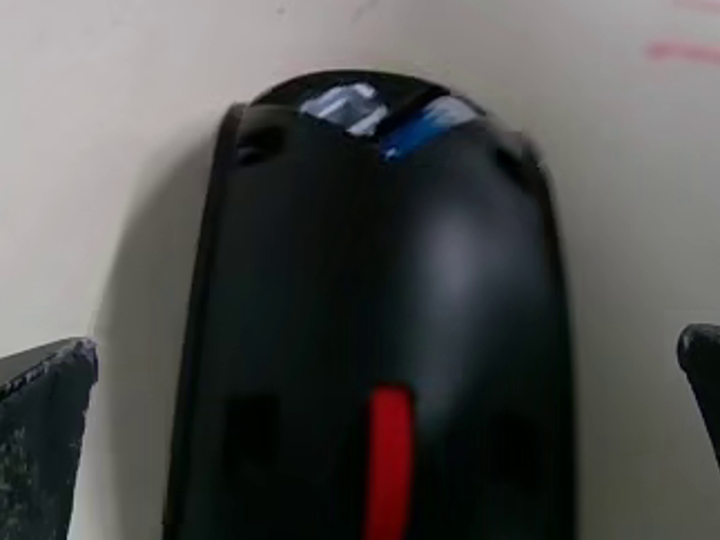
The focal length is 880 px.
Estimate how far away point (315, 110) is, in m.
0.148
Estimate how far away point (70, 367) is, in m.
0.091
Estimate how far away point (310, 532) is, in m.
0.109
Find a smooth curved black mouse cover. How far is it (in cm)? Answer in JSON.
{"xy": [375, 469], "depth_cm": 11.0}
